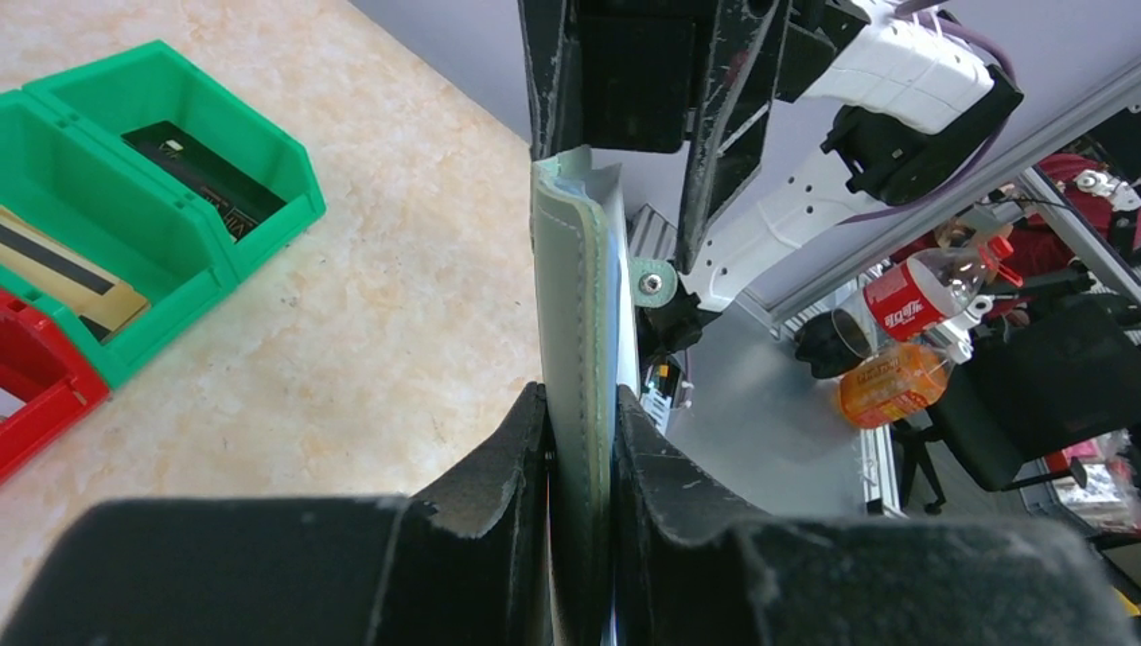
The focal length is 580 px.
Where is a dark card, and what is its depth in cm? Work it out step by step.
Location: (244, 201)
Endpoints: (152, 123), (261, 222)
Apparent size = √((261 − 152)² + (222 − 123)²) = 147 px
Physical size ≈ 13.0 cm
Distance from the camera = focal length × physical size / apparent size = 580 × 13.0 / 147 = 51.3 cm
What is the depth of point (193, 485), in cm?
40.6
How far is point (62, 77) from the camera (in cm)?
41.8
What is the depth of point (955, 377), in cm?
245.3
